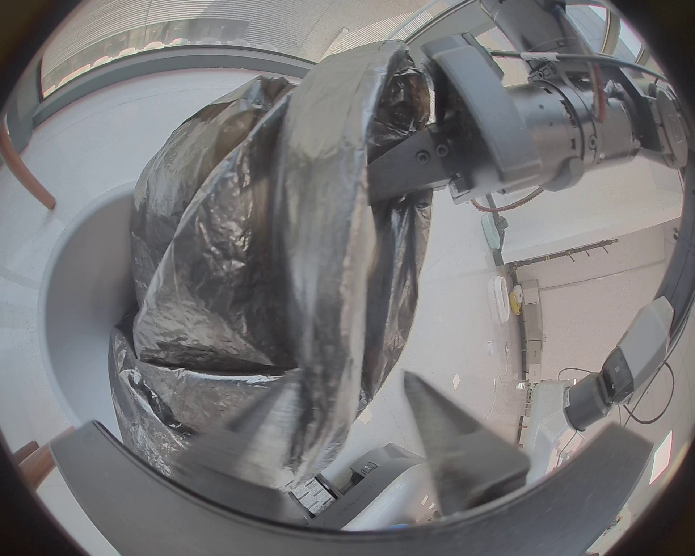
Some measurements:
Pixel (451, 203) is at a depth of 1037 millimetres.
